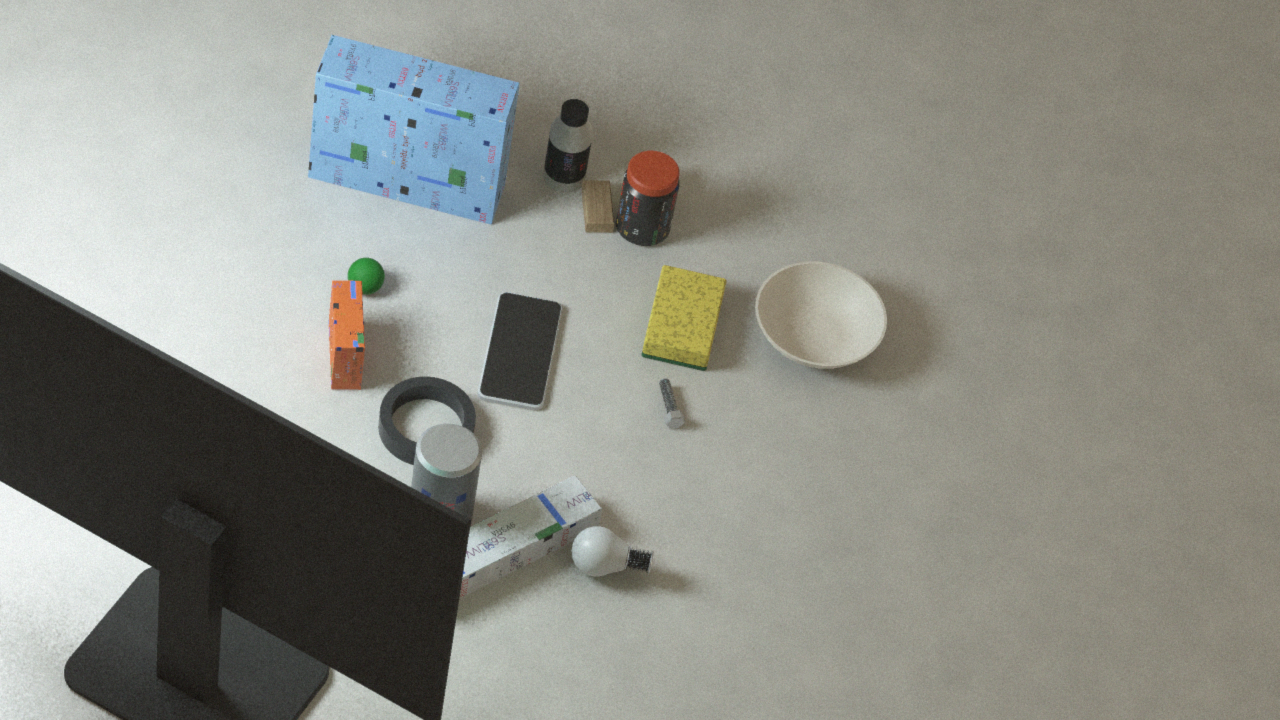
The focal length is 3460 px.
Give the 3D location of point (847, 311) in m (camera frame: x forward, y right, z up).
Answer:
(3.763, 0.225, 0.053)

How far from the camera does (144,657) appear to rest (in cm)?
338.1

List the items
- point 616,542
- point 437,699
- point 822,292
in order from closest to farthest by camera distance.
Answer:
point 437,699
point 616,542
point 822,292

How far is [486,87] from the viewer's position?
3.681 metres

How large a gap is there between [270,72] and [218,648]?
2.706 ft

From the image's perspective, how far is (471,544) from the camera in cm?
347.8

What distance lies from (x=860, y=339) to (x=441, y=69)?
53.6cm

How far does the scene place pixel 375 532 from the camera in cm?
304.1

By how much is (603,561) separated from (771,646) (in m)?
0.190

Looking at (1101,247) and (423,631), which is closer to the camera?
(423,631)

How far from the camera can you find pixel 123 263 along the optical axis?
12.106 ft

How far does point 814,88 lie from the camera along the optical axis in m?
3.973

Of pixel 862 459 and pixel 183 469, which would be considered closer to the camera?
pixel 183 469

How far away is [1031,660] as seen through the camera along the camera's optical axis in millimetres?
3523

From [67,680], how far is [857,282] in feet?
3.185

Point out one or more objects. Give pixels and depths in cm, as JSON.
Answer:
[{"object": "can", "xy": [448, 466], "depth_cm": 342.9}]

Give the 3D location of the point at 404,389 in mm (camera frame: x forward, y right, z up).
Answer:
(3604, -245, -31)

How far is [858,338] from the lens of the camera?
3741 millimetres
